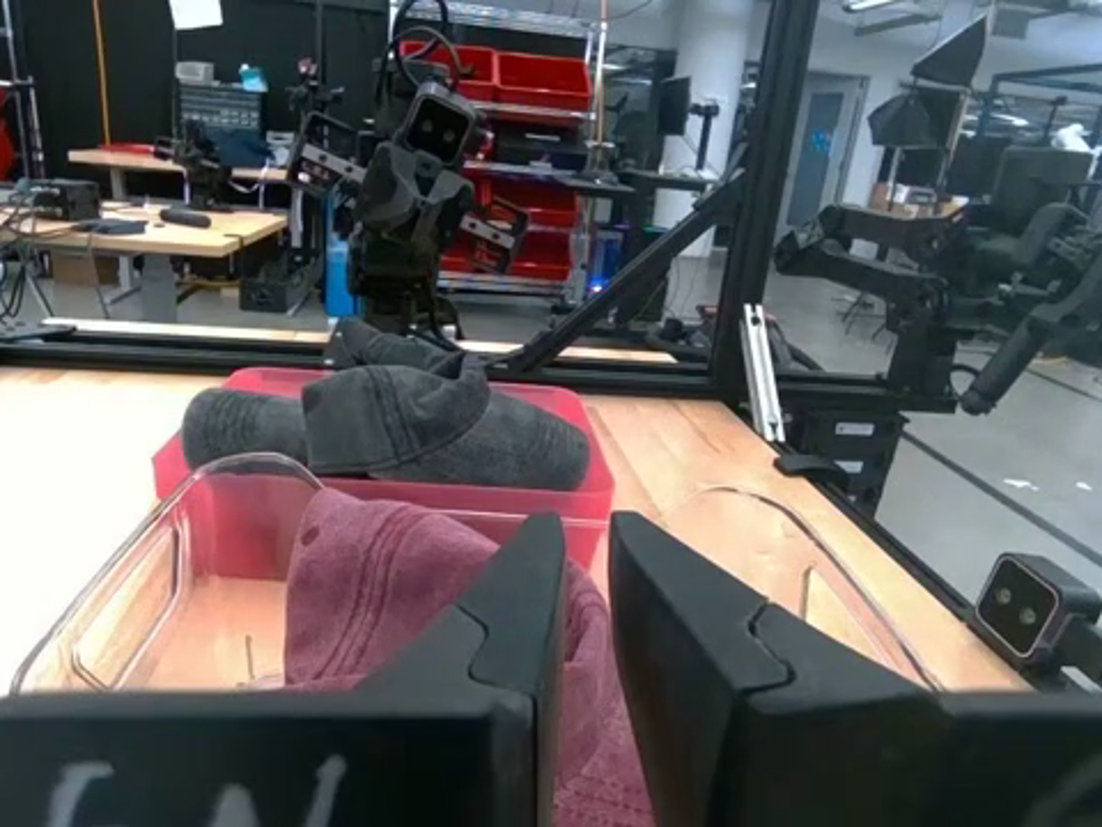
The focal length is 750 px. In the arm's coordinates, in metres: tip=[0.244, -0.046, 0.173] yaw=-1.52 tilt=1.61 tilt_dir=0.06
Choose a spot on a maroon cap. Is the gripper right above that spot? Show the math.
Maroon cap: at (393, 603)
Spot straight below the gripper: below the image
Gap right in the image ~ -0.045 m
Gap up in the image ~ 0.135 m
Image right, in the arm's axes = (cos(yaw), sin(yaw)) = (cos(-1.52), sin(-1.52)) = (0.051, -0.999)
Image up, in the arm's axes = (-sin(yaw), cos(yaw)) = (0.999, 0.051)
Move = gap right * image right + gap up * image up = -0.045 * (0.051, -0.999) + 0.135 * (0.999, 0.051) = (0.133, 0.052) m
New position = tip + move = (0.244, -0.046) + (0.133, 0.052) = (0.377, 0.006) m
Distance to move = sqrt(0.133**2 + 0.052**2) = 0.143 m
Lined up (within 0.02 m)? 0.143 >= 0.02, so no
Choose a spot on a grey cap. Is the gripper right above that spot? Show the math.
Grey cap: at (391, 426)
Spot straight below the gripper: below the image
Gap right in the image ~ -0.075 m
Gap up in the image ~ 0.299 m
Image right, in the arm's axes = (cos(yaw), sin(yaw)) = (cos(-1.52), sin(-1.52)) = (0.051, -0.999)
Image up, in the arm's axes = (-sin(yaw), cos(yaw)) = (0.999, 0.051)
Move = gap right * image right + gap up * image up = -0.075 * (0.051, -0.999) + 0.299 * (0.999, 0.051) = (0.295, 0.090) m
New position = tip + move = (0.244, -0.046) + (0.295, 0.090) = (0.539, 0.044) m
Distance to move = sqrt(0.295**2 + 0.090**2) = 0.308 m
Lined up (within 0.02 m)? 0.308 >= 0.02, so no
